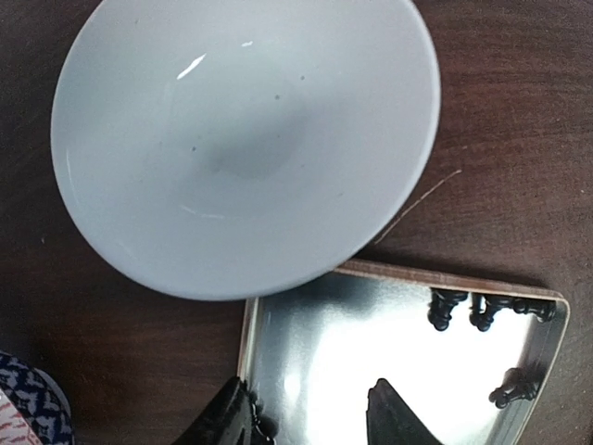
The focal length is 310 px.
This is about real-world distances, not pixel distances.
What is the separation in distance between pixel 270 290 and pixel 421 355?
105 millimetres

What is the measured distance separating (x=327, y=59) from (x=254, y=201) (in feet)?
0.201

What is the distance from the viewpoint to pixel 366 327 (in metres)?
0.142

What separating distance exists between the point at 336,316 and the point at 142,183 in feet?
0.335

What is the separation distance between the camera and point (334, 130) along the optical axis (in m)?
0.113

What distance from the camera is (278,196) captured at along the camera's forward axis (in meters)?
0.118

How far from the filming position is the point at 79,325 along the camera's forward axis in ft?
0.486

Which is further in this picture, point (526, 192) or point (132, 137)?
point (526, 192)

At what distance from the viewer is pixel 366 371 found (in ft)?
0.470

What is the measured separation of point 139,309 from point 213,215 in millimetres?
79

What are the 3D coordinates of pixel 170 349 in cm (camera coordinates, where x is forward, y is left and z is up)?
(14.6, 7.0, -6.2)

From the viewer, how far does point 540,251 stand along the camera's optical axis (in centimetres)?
13.6

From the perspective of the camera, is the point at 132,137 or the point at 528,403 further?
the point at 528,403

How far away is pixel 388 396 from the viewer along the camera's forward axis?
0.077 m

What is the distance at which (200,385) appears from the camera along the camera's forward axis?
0.484ft

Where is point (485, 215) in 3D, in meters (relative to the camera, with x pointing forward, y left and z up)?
(0.136, -0.089, 0.008)

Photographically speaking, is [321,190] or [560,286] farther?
[560,286]
